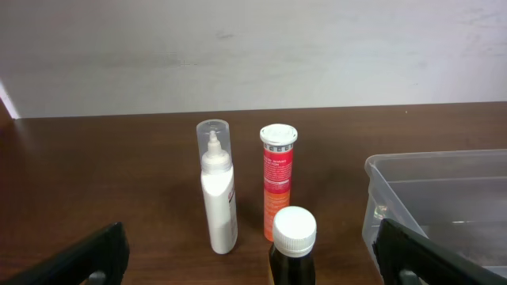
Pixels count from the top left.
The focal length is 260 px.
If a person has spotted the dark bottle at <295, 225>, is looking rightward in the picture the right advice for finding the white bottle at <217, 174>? no
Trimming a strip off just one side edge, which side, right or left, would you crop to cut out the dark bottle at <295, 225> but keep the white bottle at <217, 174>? right
